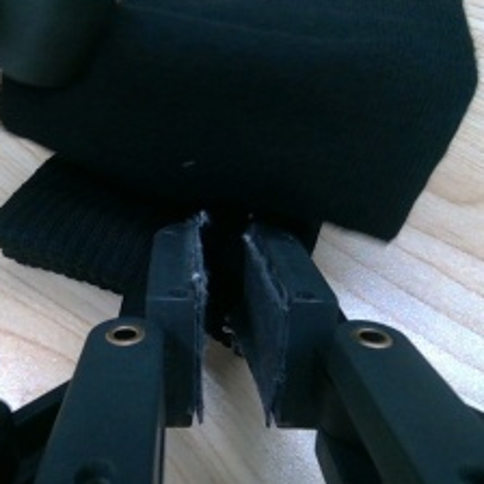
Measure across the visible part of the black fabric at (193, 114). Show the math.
True span ≈ 8.9 cm
Endpoints: (1, 114), (461, 114)
Span in the image = 461 - 1 = 460 px
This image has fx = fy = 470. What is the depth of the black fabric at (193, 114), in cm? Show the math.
Depth = focal length × true span / span in the image = 470 × 8.9 / 460 = 9.1 cm
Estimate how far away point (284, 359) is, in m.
0.071
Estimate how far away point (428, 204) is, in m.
0.132
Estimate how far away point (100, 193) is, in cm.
11.1
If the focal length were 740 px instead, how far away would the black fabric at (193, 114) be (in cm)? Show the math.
Depth = focal length × true span / span in the image = 740 × 8.9 / 460 = 14.3 cm
